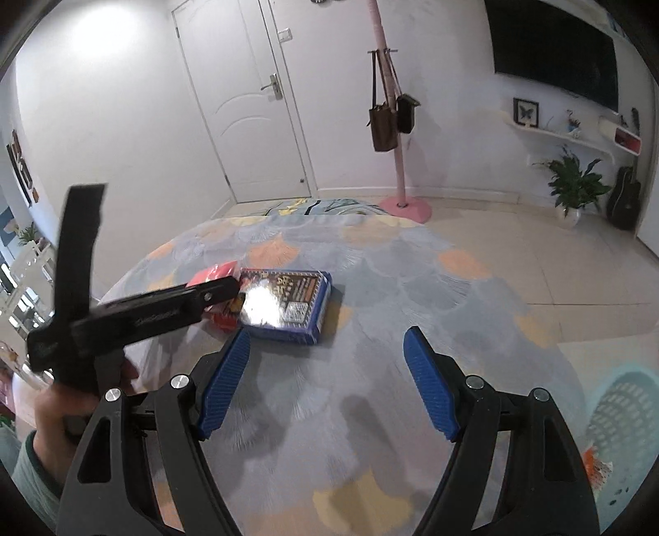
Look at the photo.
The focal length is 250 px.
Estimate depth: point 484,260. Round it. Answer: roughly 44 in
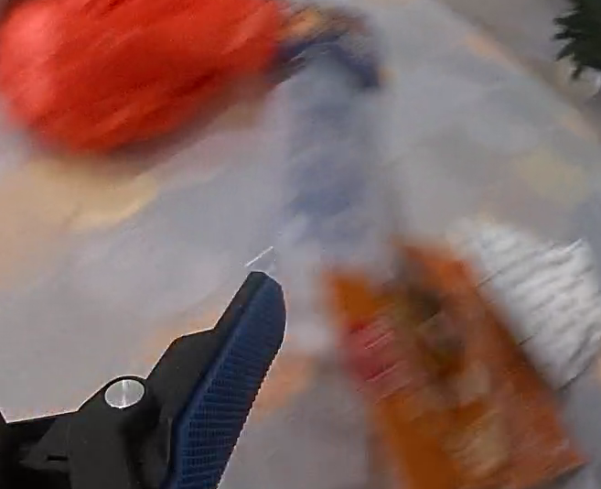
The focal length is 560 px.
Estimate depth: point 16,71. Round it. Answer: roughly 8 in
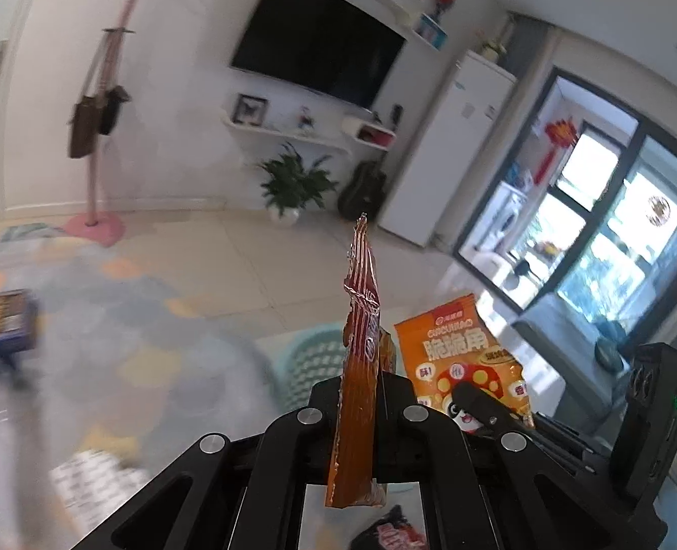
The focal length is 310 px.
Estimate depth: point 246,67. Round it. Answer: roughly 52 in
